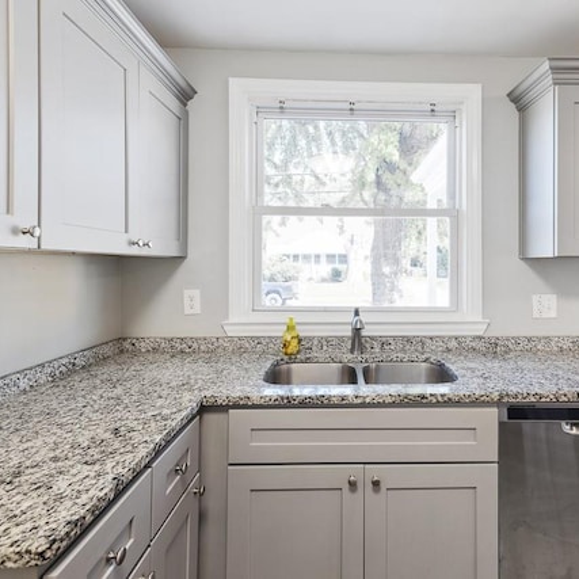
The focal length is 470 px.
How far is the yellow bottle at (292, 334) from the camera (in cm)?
209.0
